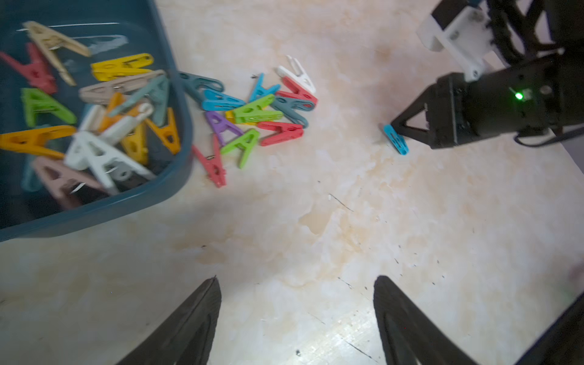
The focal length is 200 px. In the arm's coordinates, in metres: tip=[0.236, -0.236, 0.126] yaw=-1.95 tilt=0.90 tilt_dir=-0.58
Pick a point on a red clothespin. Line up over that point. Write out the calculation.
Red clothespin: pixel (211, 164)
Spot straight below the gripper: (264, 280)
Offset right in the image ~ -0.062 m
Offset up in the image ~ 0.104 m
Image right, in the arm's axes = (cos(yaw), sin(yaw)) = (cos(-1.95), sin(-1.95)) = (-0.370, -0.929)
Image up, in the arm's axes = (-sin(yaw), cos(yaw)) = (0.929, -0.370)
Move = offset right * image right + offset up * image up = -0.062 * (-0.370, -0.929) + 0.104 * (0.929, -0.370) = (0.120, 0.019) m
New position = tip + move = (0.236, -0.236) + (0.120, 0.019) = (0.356, -0.217) m
Distance to move = sqrt(0.120**2 + 0.019**2) = 0.121 m
Lined up to begin with (within 0.02 m)? 0.121 >= 0.02, so no
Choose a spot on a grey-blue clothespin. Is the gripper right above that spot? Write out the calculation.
Grey-blue clothespin: pixel (284, 104)
Spot straight below the gripper: (264, 280)
Offset right in the image ~ 0.014 m
Offset up in the image ~ 0.189 m
Image right, in the arm's axes = (cos(yaw), sin(yaw)) = (cos(-1.95), sin(-1.95)) = (-0.370, -0.929)
Image up, in the arm's axes = (-sin(yaw), cos(yaw)) = (0.929, -0.370)
Move = offset right * image right + offset up * image up = 0.014 * (-0.370, -0.929) + 0.189 * (0.929, -0.370) = (0.170, -0.083) m
New position = tip + move = (0.236, -0.236) + (0.170, -0.083) = (0.406, -0.319) m
Distance to move = sqrt(0.170**2 + (-0.083)**2) = 0.189 m
Lined up (within 0.02 m)? 0.189 >= 0.02, so no
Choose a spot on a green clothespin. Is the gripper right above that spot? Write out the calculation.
Green clothespin: pixel (244, 142)
Spot straight below the gripper: (264, 280)
Offset right in the image ~ -0.031 m
Offset up in the image ~ 0.134 m
Image right, in the arm's axes = (cos(yaw), sin(yaw)) = (cos(-1.95), sin(-1.95)) = (-0.370, -0.929)
Image up, in the arm's axes = (-sin(yaw), cos(yaw)) = (0.929, -0.370)
Move = offset right * image right + offset up * image up = -0.031 * (-0.370, -0.929) + 0.134 * (0.929, -0.370) = (0.136, -0.021) m
New position = tip + move = (0.236, -0.236) + (0.136, -0.021) = (0.372, -0.257) m
Distance to move = sqrt(0.136**2 + (-0.021)**2) = 0.138 m
Lined up (within 0.02 m)? 0.138 >= 0.02, so no
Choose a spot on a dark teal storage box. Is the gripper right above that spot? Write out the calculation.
Dark teal storage box: pixel (90, 23)
Spot straight below the gripper: (264, 280)
Offset right in the image ~ -0.215 m
Offset up in the image ~ 0.252 m
Image right, in the arm's axes = (cos(yaw), sin(yaw)) = (cos(-1.95), sin(-1.95)) = (-0.370, -0.929)
Image up, in the arm's axes = (-sin(yaw), cos(yaw)) = (0.929, -0.370)
Move = offset right * image right + offset up * image up = -0.215 * (-0.370, -0.929) + 0.252 * (0.929, -0.370) = (0.314, 0.106) m
New position = tip + move = (0.236, -0.236) + (0.314, 0.106) = (0.550, -0.130) m
Distance to move = sqrt(0.314**2 + 0.106**2) = 0.331 m
Lined up (within 0.02 m)? 0.331 >= 0.02, so no
